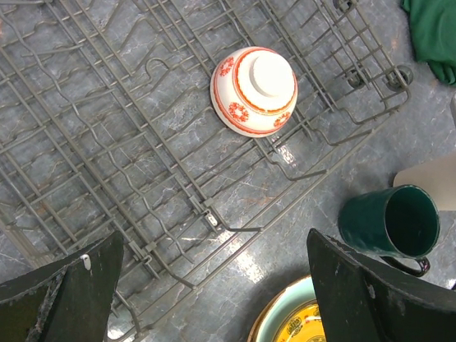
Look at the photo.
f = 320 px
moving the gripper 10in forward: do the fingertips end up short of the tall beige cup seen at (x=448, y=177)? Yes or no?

no

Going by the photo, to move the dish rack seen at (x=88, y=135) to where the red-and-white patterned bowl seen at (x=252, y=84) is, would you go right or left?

right

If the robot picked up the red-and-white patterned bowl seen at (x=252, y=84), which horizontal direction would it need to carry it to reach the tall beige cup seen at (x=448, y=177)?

right

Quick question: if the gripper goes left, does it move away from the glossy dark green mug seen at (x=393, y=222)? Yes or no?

yes

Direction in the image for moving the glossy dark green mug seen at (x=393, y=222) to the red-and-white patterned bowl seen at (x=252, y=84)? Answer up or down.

up

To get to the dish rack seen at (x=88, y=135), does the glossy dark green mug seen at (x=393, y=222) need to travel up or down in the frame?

up

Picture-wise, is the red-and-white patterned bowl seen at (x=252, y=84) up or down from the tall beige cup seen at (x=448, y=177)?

up

